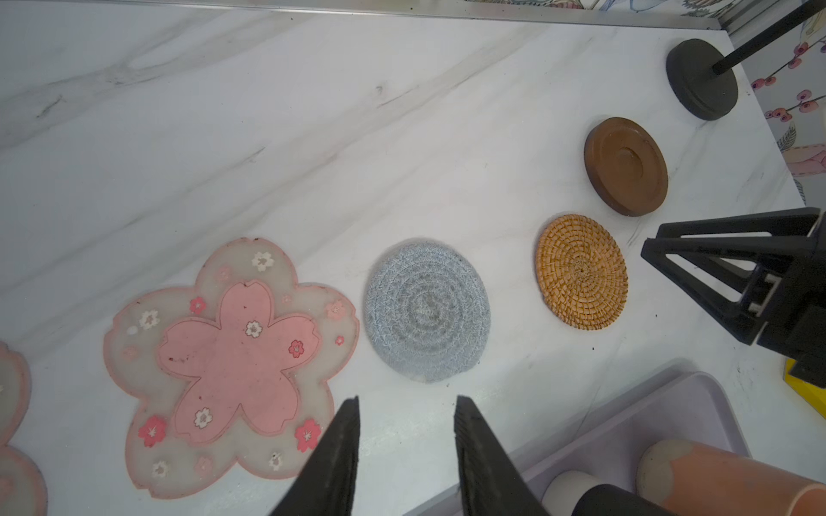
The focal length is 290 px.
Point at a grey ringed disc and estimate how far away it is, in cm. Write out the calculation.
Position in the image: (426, 313)
Endpoints: (365, 332), (484, 287)
Size in the image = sqrt((484 - 365)^2 + (332 - 287)^2) = 127 px
Real size: about 10.7 cm
Depth = focal length * real size / size in the image = 290 * 10.7 / 127 = 24.4 cm
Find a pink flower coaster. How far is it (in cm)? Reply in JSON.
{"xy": [232, 363], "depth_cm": 19.5}
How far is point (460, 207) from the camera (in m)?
0.267
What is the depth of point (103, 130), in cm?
20.4
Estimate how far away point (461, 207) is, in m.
0.268
